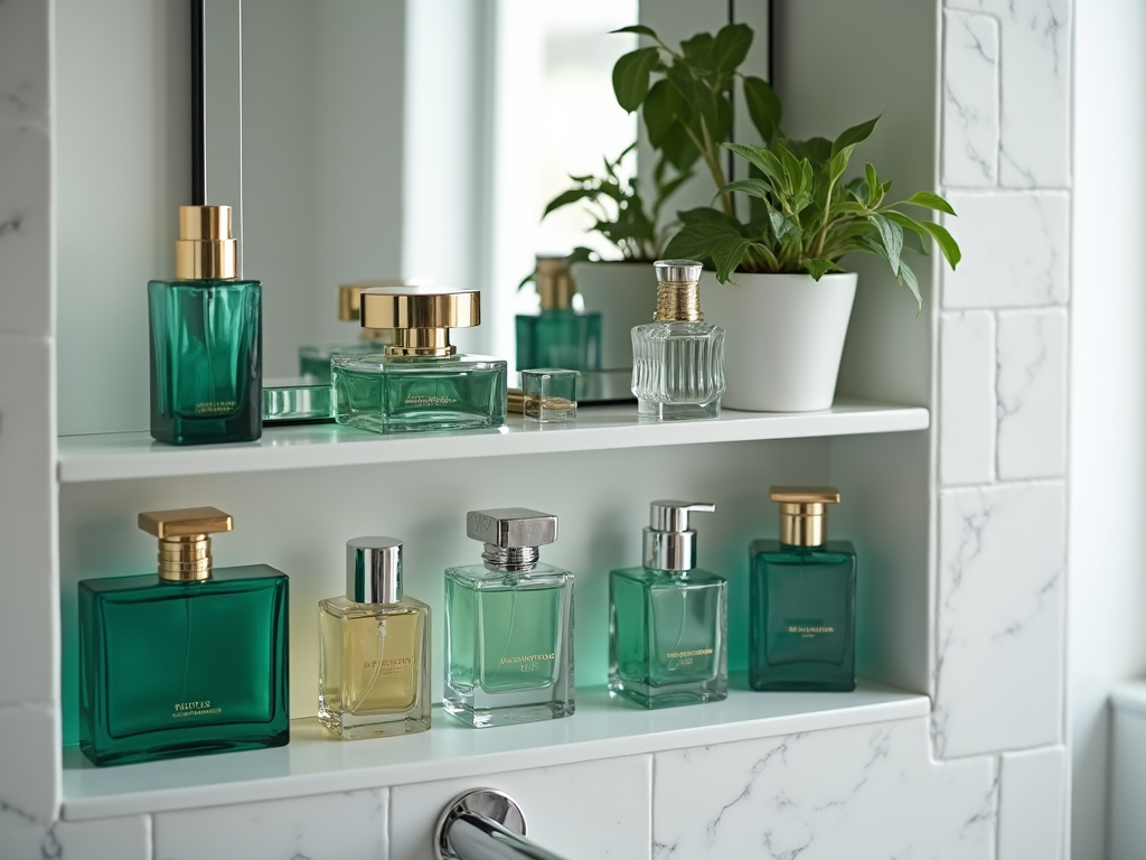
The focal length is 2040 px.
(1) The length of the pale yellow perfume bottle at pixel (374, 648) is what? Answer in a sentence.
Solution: In the real world, the longest dimension of the pale yellow perfume bottle at pixel (374, 648) is about 103 mm.
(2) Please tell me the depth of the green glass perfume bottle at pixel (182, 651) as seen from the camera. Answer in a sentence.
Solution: The green glass perfume bottle at pixel (182, 651) lies at roughly 1031 mm from the camera.
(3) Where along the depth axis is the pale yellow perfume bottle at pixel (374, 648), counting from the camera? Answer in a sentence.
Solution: Seen from the camera, the pale yellow perfume bottle at pixel (374, 648) lies at a depth of 1064 mm.
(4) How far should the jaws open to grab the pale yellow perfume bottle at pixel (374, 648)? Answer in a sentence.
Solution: For the pale yellow perfume bottle at pixel (374, 648), the width is 57 mm.
